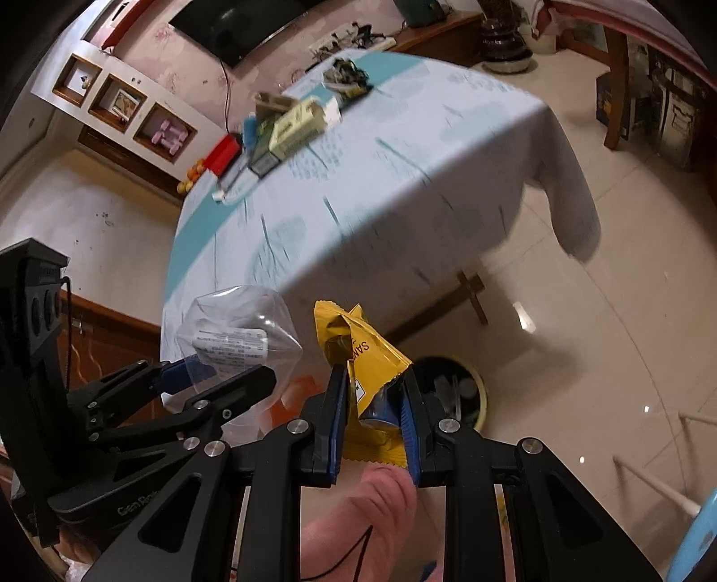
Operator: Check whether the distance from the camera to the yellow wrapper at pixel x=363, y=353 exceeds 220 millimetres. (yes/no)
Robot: no
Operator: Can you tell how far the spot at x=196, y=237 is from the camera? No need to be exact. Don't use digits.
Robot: four hundred forty-eight millimetres
